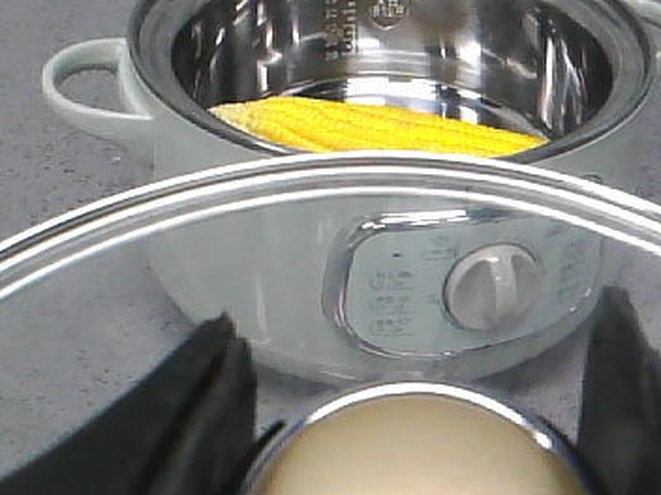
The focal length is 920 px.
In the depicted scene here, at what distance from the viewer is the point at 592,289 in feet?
1.263

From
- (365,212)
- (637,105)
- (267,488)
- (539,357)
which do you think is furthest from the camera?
(539,357)

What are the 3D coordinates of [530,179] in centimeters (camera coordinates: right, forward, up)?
(3.8, 17.2, 1.3)

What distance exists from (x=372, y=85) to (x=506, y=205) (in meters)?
0.353

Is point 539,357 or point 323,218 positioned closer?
point 323,218

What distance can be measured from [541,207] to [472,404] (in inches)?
3.08

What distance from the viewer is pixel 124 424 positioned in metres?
0.094

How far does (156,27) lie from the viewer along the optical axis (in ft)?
1.353

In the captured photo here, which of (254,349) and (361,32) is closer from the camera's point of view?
(254,349)

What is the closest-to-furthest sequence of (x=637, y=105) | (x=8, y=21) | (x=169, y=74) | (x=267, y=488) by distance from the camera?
(x=267, y=488) → (x=637, y=105) → (x=169, y=74) → (x=8, y=21)

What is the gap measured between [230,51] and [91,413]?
0.606 ft

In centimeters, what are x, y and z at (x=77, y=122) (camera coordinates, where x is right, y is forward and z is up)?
(-10.0, 38.0, 5.0)

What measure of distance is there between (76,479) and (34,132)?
539 mm

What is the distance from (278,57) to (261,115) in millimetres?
73

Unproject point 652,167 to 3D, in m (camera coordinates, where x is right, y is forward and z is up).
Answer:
(0.203, 0.562, 0.050)

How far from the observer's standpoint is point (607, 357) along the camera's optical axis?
0.382 feet

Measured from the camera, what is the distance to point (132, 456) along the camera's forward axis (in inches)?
3.45

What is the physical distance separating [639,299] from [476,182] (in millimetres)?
323

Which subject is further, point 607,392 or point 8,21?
point 8,21

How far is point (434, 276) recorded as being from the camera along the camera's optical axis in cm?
34.5

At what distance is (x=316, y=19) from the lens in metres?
0.505

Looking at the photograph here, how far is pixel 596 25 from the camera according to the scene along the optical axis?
431 millimetres

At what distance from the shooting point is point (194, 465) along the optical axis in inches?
3.82
